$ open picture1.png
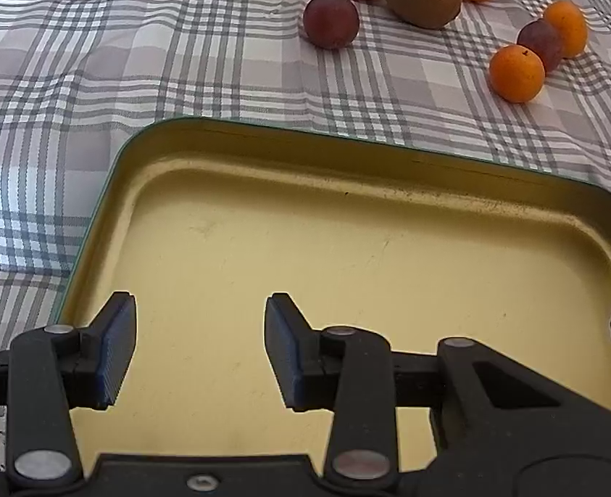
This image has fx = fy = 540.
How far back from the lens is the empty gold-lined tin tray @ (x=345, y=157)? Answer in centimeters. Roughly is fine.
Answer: The distance from the camera to the empty gold-lined tin tray @ (x=345, y=157) is 29 cm.
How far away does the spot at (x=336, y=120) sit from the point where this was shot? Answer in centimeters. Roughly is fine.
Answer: The camera is separated from the spot at (x=336, y=120) by 31 cm.
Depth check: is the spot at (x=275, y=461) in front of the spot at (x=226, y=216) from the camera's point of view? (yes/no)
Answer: yes
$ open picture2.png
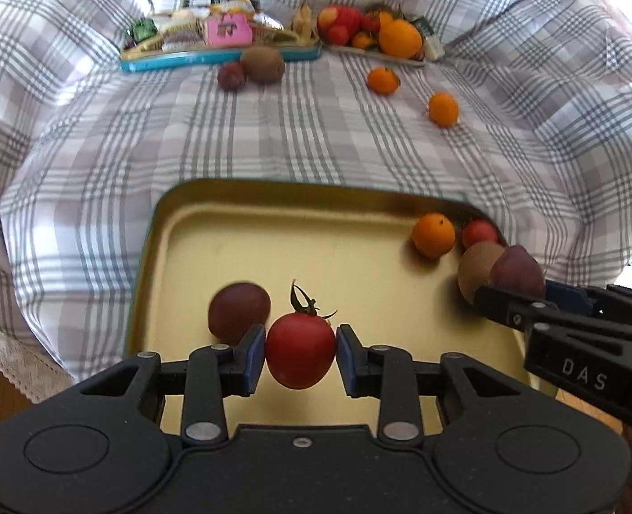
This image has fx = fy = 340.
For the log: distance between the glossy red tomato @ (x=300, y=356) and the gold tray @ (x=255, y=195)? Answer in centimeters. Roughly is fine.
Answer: The actual distance between the glossy red tomato @ (x=300, y=356) and the gold tray @ (x=255, y=195) is close to 17 cm.
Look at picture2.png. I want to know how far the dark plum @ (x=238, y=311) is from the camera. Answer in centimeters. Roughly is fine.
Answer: The z-distance from the camera to the dark plum @ (x=238, y=311) is 20 cm.
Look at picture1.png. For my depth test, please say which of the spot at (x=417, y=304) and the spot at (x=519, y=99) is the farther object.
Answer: Given the spot at (x=417, y=304) and the spot at (x=519, y=99), the farther one from the lens is the spot at (x=519, y=99).
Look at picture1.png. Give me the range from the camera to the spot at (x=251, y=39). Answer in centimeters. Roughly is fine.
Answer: The spot at (x=251, y=39) is at a depth of 34 cm.
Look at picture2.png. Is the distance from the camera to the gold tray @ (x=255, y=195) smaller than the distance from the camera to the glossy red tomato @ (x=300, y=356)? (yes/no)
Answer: no
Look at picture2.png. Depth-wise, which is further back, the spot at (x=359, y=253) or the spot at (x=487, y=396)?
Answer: Of the two, the spot at (x=359, y=253) and the spot at (x=487, y=396), the farther is the spot at (x=359, y=253).
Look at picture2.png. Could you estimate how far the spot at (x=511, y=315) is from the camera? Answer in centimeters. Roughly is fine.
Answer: In camera coordinates, the spot at (x=511, y=315) has a depth of 14 cm.
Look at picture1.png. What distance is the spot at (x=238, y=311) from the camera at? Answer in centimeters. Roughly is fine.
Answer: From the lens, the spot at (x=238, y=311) is about 25 cm away.
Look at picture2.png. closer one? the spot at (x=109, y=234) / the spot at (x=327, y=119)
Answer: Between the spot at (x=109, y=234) and the spot at (x=327, y=119), the one that comes first in depth is the spot at (x=109, y=234).
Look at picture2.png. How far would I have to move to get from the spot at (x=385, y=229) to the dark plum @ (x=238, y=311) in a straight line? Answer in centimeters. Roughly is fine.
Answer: The direct distance between the spot at (x=385, y=229) and the dark plum @ (x=238, y=311) works out to 16 cm.
